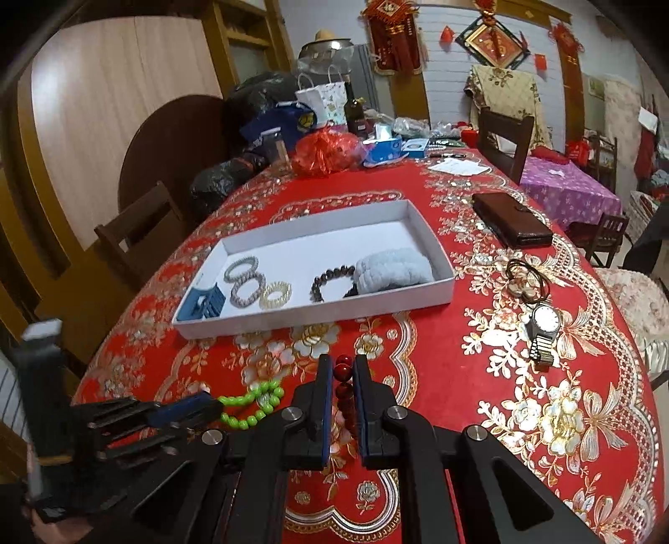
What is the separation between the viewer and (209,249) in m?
0.503

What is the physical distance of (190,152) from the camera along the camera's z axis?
3.342 ft

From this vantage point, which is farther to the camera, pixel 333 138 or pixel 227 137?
pixel 227 137

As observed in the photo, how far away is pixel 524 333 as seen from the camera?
20.5 cm

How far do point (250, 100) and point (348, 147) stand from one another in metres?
0.819

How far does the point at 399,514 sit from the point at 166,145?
144.6cm

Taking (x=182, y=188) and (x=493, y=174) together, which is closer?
(x=493, y=174)

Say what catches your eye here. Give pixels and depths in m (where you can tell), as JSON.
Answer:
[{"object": "bottle", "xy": [353, 106], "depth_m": 0.798}, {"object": "dark red bead bracelet", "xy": [343, 376]}, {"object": "wristwatch", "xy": [543, 326], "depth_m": 0.189}, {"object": "blue clip", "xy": [205, 303], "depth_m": 0.299}, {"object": "white tray", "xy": [418, 219], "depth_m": 0.350}, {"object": "grey fluffy band", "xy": [393, 268]}]

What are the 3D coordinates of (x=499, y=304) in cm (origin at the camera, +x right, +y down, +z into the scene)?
(17.6, 0.8, 23.8)

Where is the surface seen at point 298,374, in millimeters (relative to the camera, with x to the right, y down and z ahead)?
(-36, 72, 235)

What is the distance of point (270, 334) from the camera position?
27.9 cm

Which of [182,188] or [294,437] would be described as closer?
[294,437]

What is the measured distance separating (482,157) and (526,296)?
0.673 meters

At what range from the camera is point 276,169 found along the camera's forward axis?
2.723ft

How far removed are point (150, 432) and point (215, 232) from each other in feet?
1.614

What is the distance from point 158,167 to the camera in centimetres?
86.6

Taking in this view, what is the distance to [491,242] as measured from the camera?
318mm

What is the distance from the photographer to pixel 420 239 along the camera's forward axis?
0.349m
